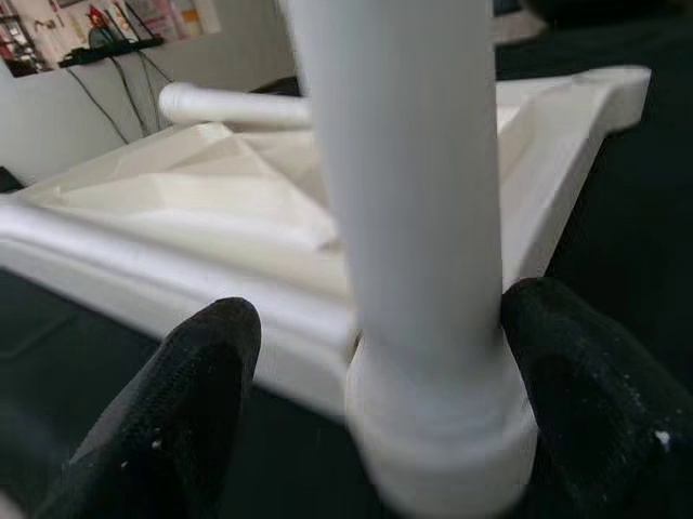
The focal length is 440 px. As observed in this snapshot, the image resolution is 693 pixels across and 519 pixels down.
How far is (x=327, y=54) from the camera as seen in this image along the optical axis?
67mm

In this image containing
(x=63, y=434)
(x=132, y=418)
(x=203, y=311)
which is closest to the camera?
(x=132, y=418)

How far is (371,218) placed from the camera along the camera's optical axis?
0.254ft

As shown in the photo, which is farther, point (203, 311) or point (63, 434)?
point (63, 434)

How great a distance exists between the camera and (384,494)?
0.12 meters

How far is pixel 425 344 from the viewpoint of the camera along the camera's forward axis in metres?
0.09

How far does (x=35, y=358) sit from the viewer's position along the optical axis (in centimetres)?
22.2

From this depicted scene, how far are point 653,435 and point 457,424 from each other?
4.4cm

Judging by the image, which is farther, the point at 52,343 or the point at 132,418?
the point at 52,343

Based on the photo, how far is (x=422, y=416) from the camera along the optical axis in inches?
3.86

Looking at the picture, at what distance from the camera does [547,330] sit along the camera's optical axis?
7.8 centimetres

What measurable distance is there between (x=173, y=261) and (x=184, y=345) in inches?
4.07

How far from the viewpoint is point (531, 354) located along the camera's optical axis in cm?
8.2

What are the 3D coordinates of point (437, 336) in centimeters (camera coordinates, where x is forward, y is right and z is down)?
(8.9, 1.9, 1.6)

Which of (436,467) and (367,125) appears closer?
(367,125)

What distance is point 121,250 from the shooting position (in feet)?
0.60

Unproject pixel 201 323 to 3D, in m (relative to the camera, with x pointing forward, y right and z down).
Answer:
(0.080, -0.026, 0.012)

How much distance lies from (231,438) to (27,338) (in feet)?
0.71

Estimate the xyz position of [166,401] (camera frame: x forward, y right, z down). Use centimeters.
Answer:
(6.2, -2.5, 2.0)

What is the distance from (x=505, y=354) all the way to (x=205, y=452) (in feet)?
0.21

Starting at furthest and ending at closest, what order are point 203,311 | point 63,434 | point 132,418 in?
point 63,434, point 203,311, point 132,418

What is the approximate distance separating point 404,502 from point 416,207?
0.08 m

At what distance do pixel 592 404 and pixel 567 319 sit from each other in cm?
1.4
